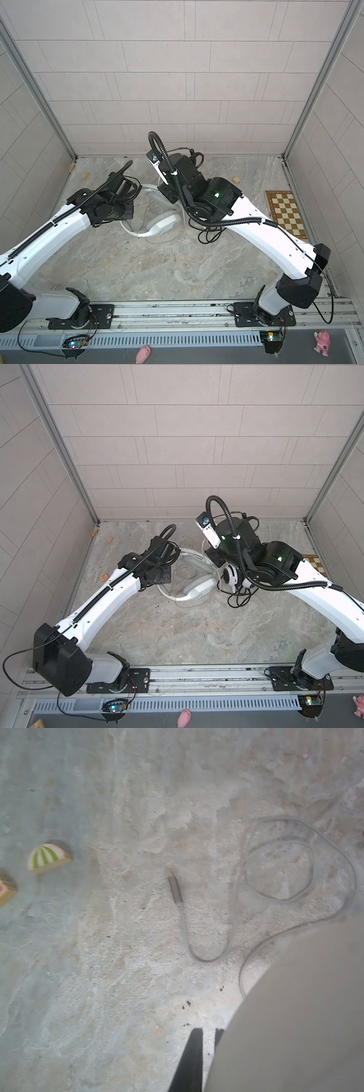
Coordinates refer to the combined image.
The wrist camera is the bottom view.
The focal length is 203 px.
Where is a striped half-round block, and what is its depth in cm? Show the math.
Position in the image: (47, 857)
Endpoints: (27, 864), (64, 850)
Size in pixels = sqrt((64 - 27)^2 + (864 - 850)^2) = 40 px
Physical size: about 4.9 cm
Depth = focal length * physical size / size in pixels = 203 * 4.9 / 40 = 24.9 cm
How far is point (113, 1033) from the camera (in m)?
0.27
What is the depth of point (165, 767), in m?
0.28
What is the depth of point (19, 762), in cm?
27.8
